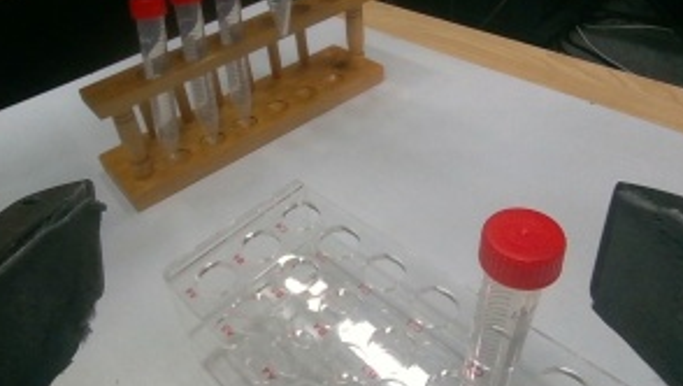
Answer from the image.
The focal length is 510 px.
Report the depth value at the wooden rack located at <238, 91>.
14.6 inches
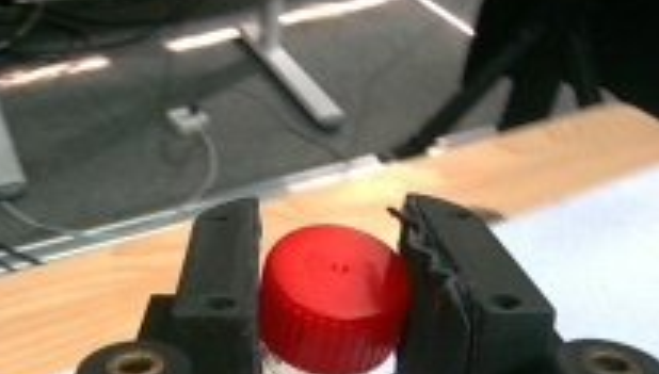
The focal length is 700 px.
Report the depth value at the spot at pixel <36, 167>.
55.2 inches
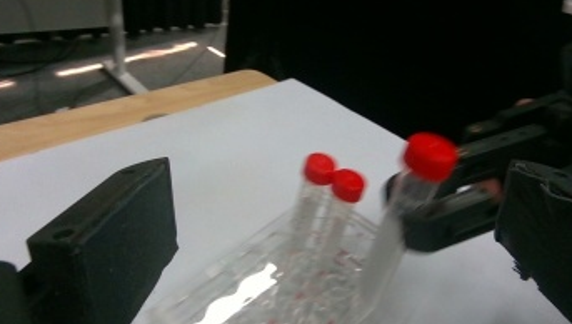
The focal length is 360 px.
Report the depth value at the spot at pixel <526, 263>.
3.1 inches
